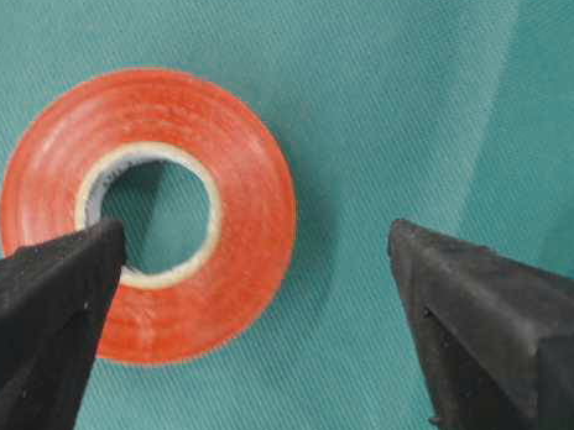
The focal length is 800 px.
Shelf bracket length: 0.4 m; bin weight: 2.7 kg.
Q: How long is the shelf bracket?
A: The shelf bracket is 0.4 m long.
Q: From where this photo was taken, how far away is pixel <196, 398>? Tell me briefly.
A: Estimated at 0.214m.
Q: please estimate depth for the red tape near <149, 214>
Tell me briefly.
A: Around 0.217m.
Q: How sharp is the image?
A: Slightly soft and low resolution
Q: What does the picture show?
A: A roll of red tape lies on a teal-green surface, with two dark gripper fingers reaching in from the lower corners.
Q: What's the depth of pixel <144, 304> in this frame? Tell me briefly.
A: It's about 0.197m away.
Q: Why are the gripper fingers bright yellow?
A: The gripper fingers aren't yellow; they are dark grey or black.
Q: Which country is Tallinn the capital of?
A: Estonia
